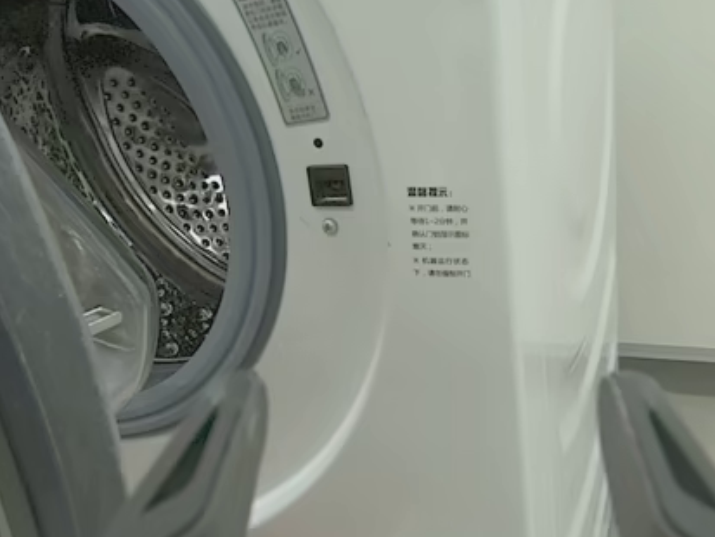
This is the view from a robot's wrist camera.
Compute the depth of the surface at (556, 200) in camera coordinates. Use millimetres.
Roughly 476 mm
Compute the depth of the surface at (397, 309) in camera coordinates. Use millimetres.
Roughly 413 mm
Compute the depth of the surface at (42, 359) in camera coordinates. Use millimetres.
Roughly 247 mm
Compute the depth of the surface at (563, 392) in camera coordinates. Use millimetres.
Roughly 511 mm
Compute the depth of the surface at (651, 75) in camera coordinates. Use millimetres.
Roughly 892 mm
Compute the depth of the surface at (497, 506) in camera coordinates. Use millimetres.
Roughly 424 mm
